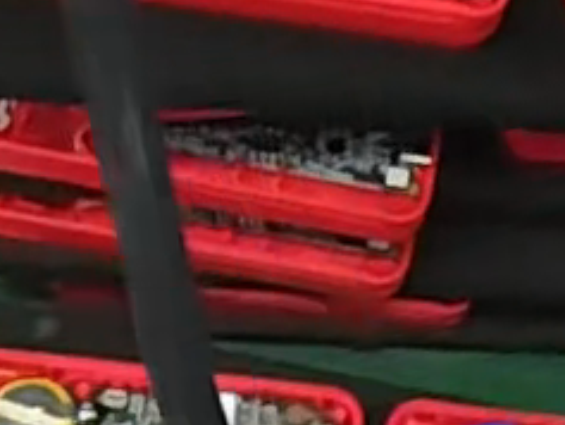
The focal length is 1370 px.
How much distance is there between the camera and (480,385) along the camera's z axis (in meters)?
0.390

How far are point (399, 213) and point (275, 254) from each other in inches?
1.47

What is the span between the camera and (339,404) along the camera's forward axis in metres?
0.321

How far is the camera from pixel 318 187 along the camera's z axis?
1.113 feet

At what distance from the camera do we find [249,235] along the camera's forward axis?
1.176 feet

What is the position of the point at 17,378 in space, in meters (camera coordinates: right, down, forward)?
(-0.061, 0.038, 0.322)

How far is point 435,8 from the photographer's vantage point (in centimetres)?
30.5

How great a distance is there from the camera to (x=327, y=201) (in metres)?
0.337

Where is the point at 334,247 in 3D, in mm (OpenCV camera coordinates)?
(14, 9, 355)

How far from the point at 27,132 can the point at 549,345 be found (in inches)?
6.29

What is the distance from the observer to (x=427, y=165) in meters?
0.341

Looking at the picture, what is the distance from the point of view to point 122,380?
1.063ft

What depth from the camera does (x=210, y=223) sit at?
35.9 cm

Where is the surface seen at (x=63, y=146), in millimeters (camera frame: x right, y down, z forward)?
(-54, -16, 342)
